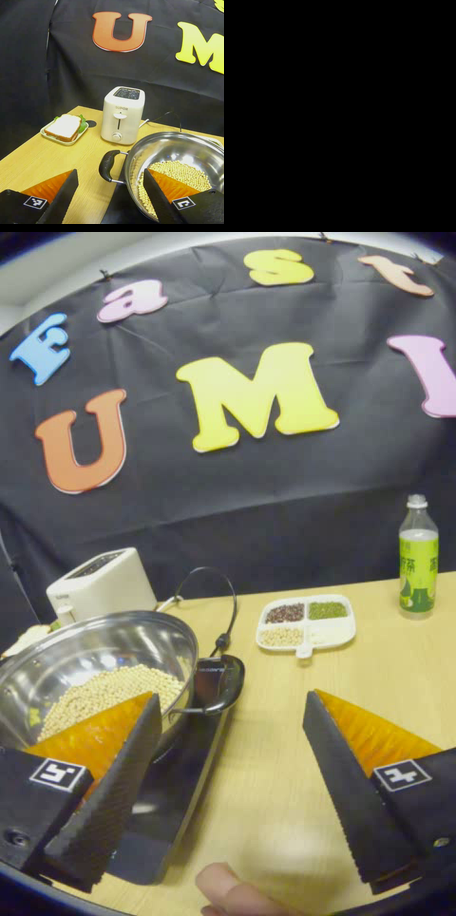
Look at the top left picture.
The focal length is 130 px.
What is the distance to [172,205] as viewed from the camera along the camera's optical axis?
0.061 metres

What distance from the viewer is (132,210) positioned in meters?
0.161

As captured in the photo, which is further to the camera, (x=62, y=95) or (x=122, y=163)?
(x=62, y=95)

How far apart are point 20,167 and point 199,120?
0.849 metres

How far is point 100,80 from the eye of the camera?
66.9cm

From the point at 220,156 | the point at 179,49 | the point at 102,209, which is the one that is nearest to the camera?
the point at 102,209

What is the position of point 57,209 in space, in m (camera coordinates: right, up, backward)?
(-0.043, -0.084, -0.065)

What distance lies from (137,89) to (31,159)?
19.08 inches

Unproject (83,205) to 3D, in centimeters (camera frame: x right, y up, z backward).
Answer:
(-5.9, -20.9, -19.0)

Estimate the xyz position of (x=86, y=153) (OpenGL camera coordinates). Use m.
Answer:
(-0.076, -0.135, -0.354)

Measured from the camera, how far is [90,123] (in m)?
0.525

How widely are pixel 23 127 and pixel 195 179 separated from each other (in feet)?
2.633

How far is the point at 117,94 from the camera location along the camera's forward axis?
0.429 metres

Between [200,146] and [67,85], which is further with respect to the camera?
[67,85]

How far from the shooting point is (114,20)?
1.721 ft

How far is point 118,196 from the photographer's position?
192 millimetres

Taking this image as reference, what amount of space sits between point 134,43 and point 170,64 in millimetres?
219

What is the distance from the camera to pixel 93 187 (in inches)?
9.44

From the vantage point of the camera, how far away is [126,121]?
37.7 centimetres

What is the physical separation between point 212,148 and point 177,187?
276 millimetres

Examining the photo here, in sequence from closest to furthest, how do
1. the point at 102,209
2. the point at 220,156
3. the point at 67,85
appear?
the point at 102,209 < the point at 220,156 < the point at 67,85

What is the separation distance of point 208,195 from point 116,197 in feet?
0.596

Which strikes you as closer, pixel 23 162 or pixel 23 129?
pixel 23 162
